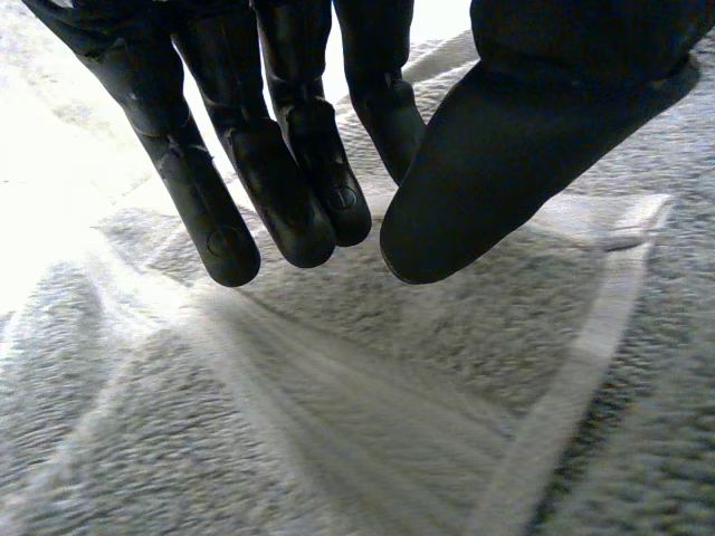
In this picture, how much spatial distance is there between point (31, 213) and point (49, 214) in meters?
0.017

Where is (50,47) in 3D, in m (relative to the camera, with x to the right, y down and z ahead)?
(-0.351, -0.256, 0.496)

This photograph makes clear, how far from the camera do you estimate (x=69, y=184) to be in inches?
20.90

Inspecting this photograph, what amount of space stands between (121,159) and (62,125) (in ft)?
0.231

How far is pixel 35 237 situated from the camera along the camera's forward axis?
20.45 inches

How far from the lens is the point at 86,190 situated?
543 millimetres

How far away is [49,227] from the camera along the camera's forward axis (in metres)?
0.526

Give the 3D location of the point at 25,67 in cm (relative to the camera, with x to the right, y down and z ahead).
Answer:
(-37.2, -22.8, 48.5)

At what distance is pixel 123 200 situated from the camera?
56.6cm

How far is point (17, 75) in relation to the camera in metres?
0.482

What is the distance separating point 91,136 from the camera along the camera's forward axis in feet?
1.755

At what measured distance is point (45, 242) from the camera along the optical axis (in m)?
0.526

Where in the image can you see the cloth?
[334, 424]
